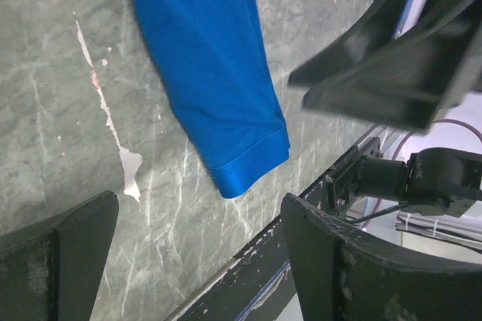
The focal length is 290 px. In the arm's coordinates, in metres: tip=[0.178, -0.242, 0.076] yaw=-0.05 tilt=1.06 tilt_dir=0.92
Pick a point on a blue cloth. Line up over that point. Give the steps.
Blue cloth: pixel (203, 37)
Going straight down, the gripper lands at: (132, 181)
Offset right in the picture ≈ 0.035 m
Offset up in the picture ≈ 0.097 m
Picture right, in the arm's axes = (cos(yaw), sin(yaw)) = (cos(-0.05), sin(-0.05)) = (0.999, -0.050)
Picture up, in the arm's axes = (-sin(yaw), cos(yaw)) = (0.050, 0.999)
Move = offset right * picture right + offset up * picture up = 0.035 * (0.999, -0.050) + 0.097 * (0.050, 0.999) = (0.040, 0.095) m
Goal = tip + move = (0.178, -0.242) + (0.040, 0.095) = (0.218, -0.147) m
Length of the move = sqrt(0.040^2 + 0.095^2) = 0.103 m
Lined up before moving (within 0.02 m)? 0.103 >= 0.02, so no
